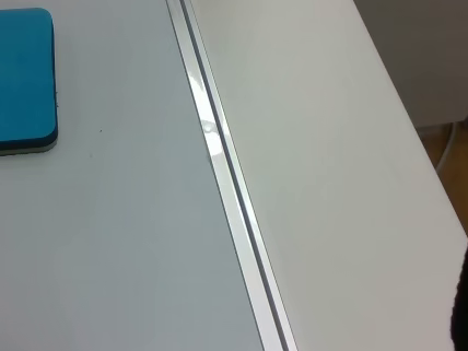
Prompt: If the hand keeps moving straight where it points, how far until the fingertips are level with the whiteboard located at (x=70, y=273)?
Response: 21.6 cm

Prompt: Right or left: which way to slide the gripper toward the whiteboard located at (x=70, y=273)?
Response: Left

